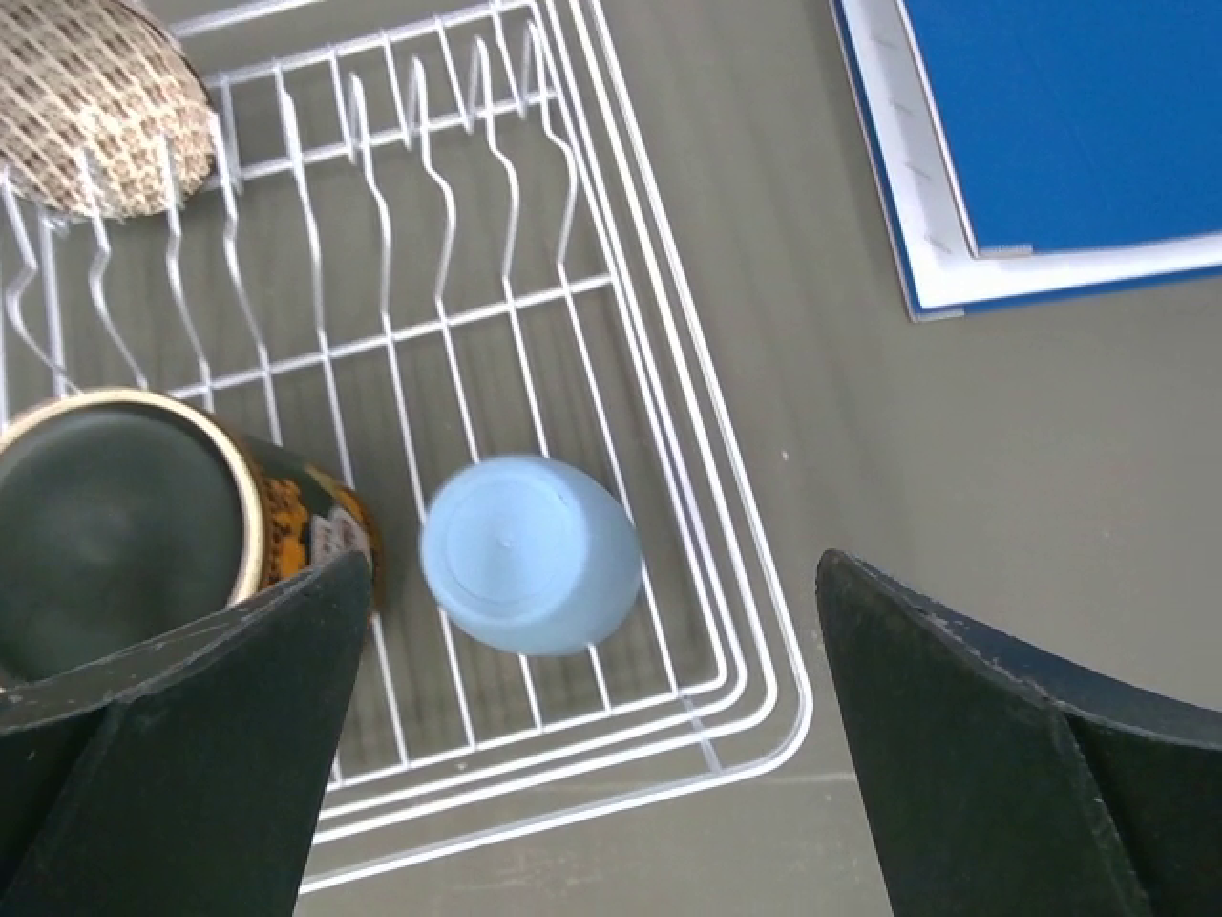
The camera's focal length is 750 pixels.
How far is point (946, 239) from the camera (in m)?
0.371
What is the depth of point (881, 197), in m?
0.381
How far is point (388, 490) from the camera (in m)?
0.359
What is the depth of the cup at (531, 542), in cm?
24.6
